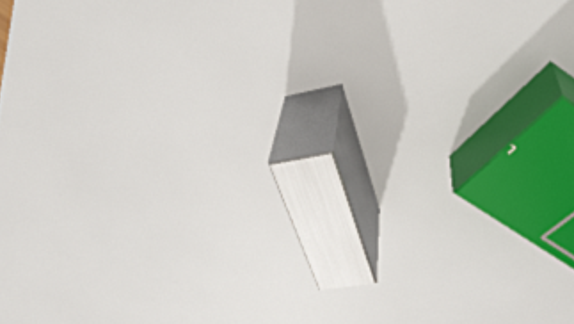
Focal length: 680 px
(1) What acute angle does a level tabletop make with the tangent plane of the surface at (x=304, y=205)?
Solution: approximately 0°
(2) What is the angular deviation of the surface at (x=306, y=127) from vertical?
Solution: approximately 0°
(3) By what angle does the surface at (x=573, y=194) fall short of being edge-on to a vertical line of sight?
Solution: approximately 90°
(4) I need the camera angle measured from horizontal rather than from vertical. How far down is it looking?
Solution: approximately 53°
